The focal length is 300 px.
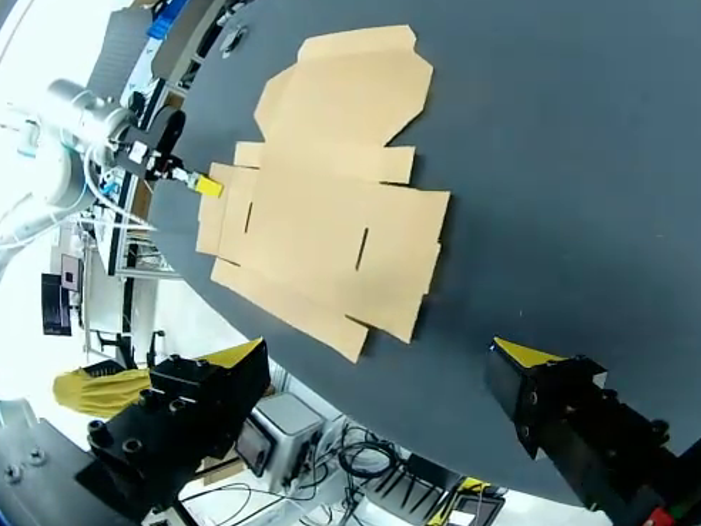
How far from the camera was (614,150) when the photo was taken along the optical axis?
0.561ft

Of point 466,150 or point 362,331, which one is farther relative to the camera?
point 362,331

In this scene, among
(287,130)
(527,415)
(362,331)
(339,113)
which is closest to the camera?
(527,415)

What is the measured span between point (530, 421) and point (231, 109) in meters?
0.607

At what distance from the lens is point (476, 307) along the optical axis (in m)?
0.240

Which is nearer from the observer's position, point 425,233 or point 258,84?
point 425,233

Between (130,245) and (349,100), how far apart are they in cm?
324.1

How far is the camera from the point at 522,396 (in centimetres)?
7.8

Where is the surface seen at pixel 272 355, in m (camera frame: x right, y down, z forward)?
(-0.102, 0.121, 0.371)

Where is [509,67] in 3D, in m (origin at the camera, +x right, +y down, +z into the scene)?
(0.157, -0.197, 0.225)

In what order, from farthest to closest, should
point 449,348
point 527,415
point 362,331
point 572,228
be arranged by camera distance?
point 362,331 > point 449,348 > point 572,228 > point 527,415

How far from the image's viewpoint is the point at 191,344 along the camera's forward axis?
1.983 metres

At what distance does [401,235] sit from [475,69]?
0.196 m

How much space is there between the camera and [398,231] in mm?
283

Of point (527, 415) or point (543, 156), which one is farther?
point (543, 156)

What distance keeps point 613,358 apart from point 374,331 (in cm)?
22.9

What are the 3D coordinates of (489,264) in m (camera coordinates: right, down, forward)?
(0.117, 0.002, 0.236)

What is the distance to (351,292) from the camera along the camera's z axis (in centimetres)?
30.8

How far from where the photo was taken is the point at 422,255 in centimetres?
26.3

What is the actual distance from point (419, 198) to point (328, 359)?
0.196 m

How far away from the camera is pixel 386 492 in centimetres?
78.6

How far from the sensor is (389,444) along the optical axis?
3.076ft

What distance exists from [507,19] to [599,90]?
0.139m
